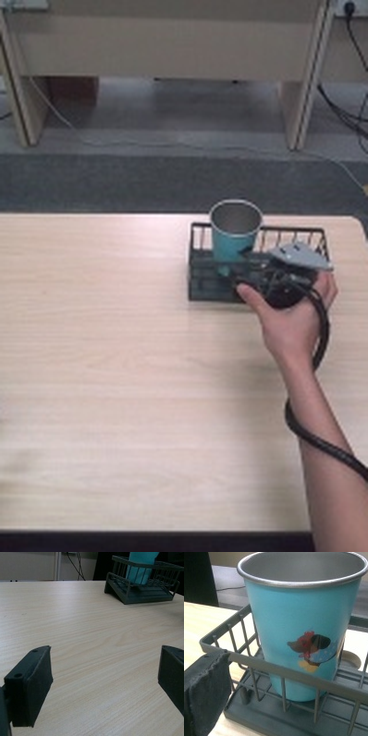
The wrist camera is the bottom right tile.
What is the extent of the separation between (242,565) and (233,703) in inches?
5.70

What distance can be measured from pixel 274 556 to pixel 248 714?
15.7cm

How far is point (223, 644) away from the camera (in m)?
0.34

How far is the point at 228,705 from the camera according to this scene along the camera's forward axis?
0.727ft

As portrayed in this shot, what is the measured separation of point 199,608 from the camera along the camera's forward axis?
1.477ft

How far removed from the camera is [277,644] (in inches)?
5.51

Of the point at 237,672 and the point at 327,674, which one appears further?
the point at 237,672

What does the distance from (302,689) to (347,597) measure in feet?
0.28

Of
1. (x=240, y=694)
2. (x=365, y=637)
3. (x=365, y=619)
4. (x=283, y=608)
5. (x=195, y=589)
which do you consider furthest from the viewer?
(x=195, y=589)

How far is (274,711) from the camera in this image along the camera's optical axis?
0.21 metres

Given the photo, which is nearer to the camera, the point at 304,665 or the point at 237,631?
the point at 304,665

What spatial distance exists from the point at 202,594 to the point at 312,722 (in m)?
1.24

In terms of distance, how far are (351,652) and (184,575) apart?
3.706 ft

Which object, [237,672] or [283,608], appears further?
[237,672]

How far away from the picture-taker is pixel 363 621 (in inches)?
7.21

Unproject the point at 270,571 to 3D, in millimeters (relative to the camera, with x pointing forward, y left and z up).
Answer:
(179, 5, 64)

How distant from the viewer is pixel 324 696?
203 mm

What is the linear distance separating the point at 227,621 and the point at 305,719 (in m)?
0.12

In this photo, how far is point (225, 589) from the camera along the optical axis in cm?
217.7

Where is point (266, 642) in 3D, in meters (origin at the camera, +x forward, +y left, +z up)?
(0.149, 0.007, 0.001)

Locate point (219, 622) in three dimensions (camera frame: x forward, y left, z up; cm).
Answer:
(39.6, 10.8, 4.1)

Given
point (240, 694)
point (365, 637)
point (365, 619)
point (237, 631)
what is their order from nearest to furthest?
point (365, 619) → point (240, 694) → point (365, 637) → point (237, 631)

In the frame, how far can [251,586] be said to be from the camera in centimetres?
12.4
